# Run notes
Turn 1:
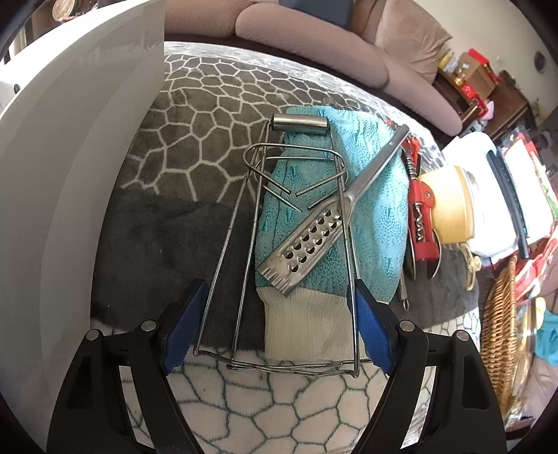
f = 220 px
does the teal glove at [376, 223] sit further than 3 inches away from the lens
yes

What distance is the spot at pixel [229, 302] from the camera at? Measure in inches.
4.8 inches

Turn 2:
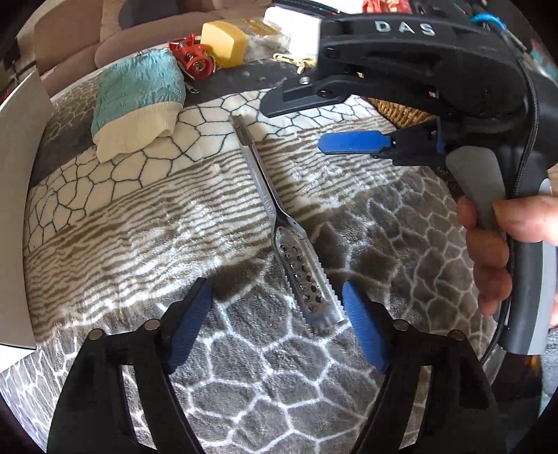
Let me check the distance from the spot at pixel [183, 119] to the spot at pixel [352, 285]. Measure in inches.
8.3 inches

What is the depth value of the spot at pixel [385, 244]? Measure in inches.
5.8 inches

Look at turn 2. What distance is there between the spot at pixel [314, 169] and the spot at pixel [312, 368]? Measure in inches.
5.7 inches

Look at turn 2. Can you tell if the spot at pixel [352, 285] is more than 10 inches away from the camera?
no

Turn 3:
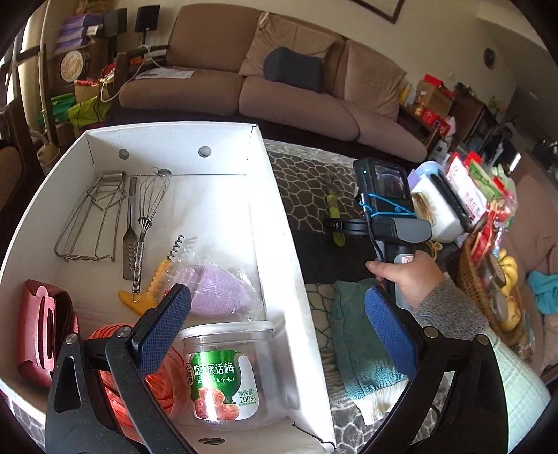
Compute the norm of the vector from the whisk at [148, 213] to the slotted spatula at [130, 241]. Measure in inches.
2.3 inches

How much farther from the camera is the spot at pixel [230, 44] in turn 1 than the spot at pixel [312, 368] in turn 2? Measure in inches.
18.3 inches

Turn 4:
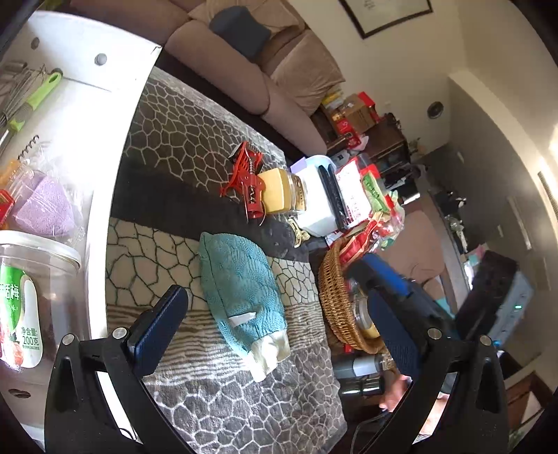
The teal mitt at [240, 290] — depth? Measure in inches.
10.9 inches

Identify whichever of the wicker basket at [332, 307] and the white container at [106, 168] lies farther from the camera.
the wicker basket

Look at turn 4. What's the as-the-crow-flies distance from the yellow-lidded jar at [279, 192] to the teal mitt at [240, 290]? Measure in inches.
8.4 inches

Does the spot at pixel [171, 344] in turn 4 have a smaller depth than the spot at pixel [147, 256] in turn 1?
no

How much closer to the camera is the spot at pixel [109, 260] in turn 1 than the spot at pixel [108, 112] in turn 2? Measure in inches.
2.0 inches

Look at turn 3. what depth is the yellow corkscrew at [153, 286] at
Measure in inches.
8.4 inches

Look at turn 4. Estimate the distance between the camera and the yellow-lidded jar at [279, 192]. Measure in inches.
16.5 inches

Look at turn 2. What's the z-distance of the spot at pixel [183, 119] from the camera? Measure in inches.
7.3 inches

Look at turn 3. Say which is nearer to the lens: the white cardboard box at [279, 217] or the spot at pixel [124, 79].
the white cardboard box at [279, 217]

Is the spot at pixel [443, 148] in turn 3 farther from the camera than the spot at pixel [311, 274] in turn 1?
yes

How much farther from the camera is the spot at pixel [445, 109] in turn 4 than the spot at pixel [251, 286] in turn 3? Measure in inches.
74.1 inches

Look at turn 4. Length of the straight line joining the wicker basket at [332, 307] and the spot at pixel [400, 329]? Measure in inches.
16.3 inches

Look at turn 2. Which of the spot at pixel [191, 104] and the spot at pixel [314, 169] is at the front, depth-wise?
the spot at pixel [314, 169]

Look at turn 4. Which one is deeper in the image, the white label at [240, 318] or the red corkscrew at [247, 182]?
the red corkscrew

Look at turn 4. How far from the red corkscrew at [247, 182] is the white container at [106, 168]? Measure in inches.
11.6 inches

